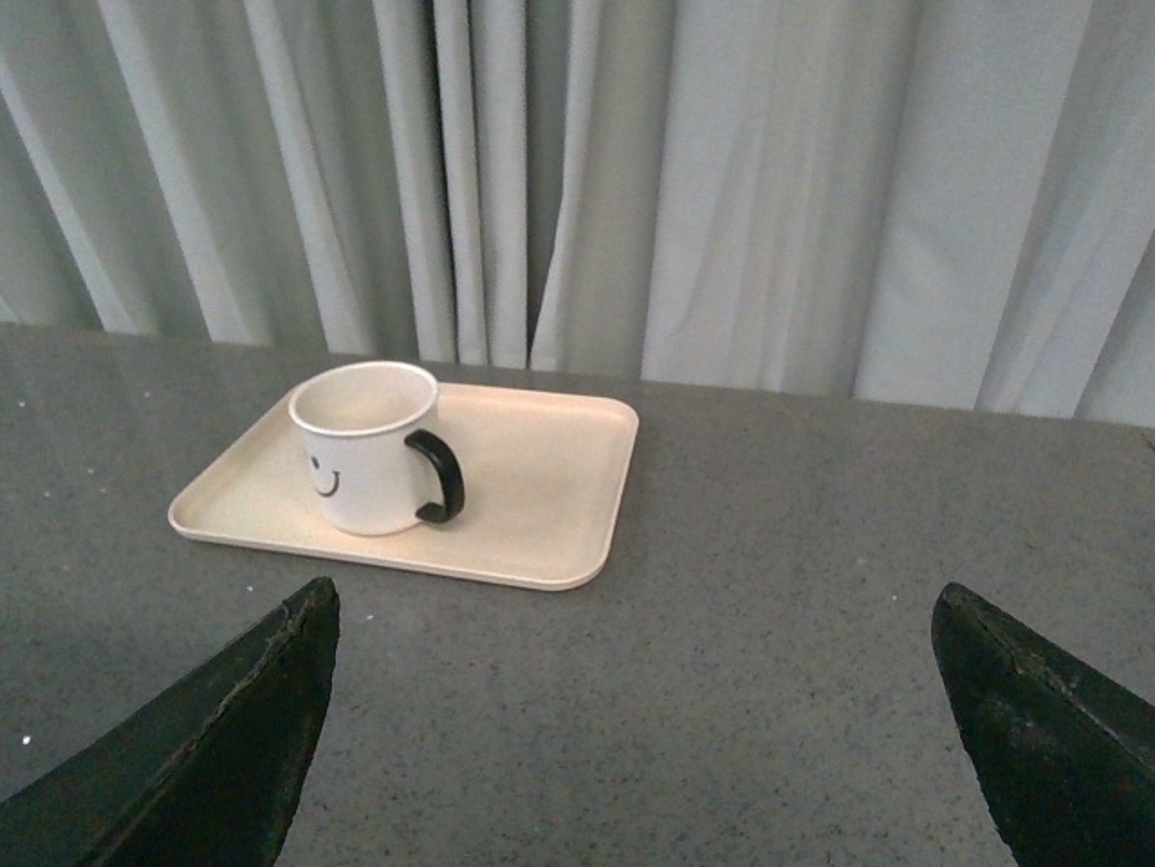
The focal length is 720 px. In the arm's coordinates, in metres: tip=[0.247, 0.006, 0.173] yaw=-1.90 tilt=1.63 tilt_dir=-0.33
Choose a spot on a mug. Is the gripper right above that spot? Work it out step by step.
Mug: pixel (387, 470)
Spot straight below the gripper: below the picture
Gap right in the picture ~ -0.130 m
Gap up in the picture ~ 0.309 m
Picture right, in the arm's axes = (cos(yaw), sin(yaw)) = (cos(-1.90), sin(-1.90)) = (-0.323, -0.946)
Picture up, in the arm's axes = (-sin(yaw), cos(yaw)) = (0.946, -0.323)
Move = gap right * picture right + gap up * picture up = -0.130 * (-0.323, -0.946) + 0.309 * (0.946, -0.323) = (0.334, 0.023) m
New position = tip + move = (0.247, 0.006) + (0.334, 0.023) = (0.581, 0.029) m
Length of the move = sqrt(0.334**2 + 0.023**2) = 0.335 m
Lined up (within 0.02 m)? 0.335 >= 0.02, so no
